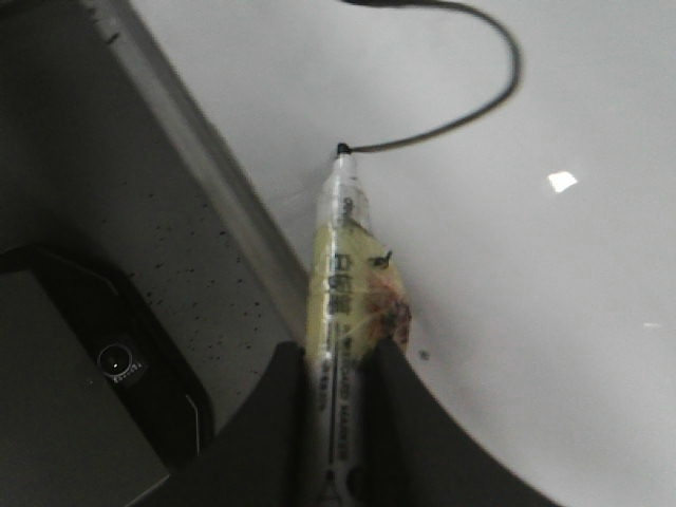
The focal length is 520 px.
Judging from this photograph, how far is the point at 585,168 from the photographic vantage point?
5.56 inches

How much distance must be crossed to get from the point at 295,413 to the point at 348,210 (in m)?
0.06

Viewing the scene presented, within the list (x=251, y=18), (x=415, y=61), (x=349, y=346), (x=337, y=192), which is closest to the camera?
(x=349, y=346)

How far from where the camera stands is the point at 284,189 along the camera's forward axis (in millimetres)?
188

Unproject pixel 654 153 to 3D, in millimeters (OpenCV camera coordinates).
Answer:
(80, -23, 133)

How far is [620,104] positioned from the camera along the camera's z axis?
0.13 meters

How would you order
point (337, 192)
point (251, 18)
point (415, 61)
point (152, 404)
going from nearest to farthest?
point (337, 192) < point (415, 61) < point (251, 18) < point (152, 404)

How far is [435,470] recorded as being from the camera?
0.07 m

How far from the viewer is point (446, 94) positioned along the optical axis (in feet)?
0.51

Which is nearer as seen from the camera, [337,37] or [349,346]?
[349,346]

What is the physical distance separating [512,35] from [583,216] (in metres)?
0.05

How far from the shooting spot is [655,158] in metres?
0.13

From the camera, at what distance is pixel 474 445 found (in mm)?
76

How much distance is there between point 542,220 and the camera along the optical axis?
0.15 m

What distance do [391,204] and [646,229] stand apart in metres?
0.07

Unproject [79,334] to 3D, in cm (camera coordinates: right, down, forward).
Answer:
(-41.5, 14.5, 82.4)

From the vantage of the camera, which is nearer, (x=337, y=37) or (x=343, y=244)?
(x=343, y=244)

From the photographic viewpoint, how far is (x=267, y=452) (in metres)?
0.07

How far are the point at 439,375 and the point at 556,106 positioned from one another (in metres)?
0.09

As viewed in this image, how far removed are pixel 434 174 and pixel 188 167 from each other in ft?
0.31

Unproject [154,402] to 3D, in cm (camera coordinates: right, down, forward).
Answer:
(-28.8, 24.7, 80.1)

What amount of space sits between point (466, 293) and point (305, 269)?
6.0 centimetres
